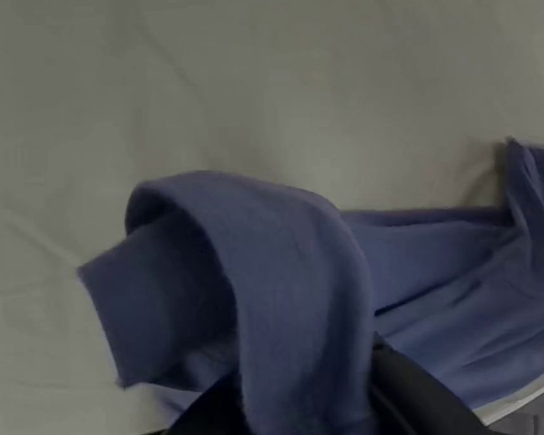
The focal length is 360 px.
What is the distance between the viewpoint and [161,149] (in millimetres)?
282

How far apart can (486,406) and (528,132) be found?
0.262m

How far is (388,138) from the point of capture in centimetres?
28.7

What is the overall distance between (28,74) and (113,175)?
17.2 cm

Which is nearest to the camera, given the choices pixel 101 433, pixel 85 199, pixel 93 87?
pixel 101 433

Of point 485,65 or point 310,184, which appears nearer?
point 310,184

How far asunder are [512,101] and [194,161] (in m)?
0.319

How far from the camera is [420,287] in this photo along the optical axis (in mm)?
219

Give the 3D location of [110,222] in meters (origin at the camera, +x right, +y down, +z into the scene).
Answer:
(-0.123, 0.007, 0.262)

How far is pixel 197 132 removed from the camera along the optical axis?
0.287 m

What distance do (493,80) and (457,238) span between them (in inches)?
8.05

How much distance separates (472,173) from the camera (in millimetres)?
278

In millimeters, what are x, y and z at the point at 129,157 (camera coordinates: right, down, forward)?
(-117, -45, 279)

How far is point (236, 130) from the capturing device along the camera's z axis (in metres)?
0.287

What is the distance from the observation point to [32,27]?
1.078 feet

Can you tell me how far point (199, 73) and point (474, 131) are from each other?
0.850 ft

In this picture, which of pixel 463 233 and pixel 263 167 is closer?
pixel 463 233

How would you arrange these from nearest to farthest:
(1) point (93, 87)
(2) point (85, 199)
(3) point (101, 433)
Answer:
(3) point (101, 433), (2) point (85, 199), (1) point (93, 87)

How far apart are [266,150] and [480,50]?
0.272 metres

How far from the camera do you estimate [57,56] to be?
1.029 ft

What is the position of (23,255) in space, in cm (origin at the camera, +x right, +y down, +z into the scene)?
(-20.0, 3.6, 25.3)

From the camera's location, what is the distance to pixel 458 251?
23.1 centimetres

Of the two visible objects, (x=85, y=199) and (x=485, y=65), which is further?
(x=485, y=65)
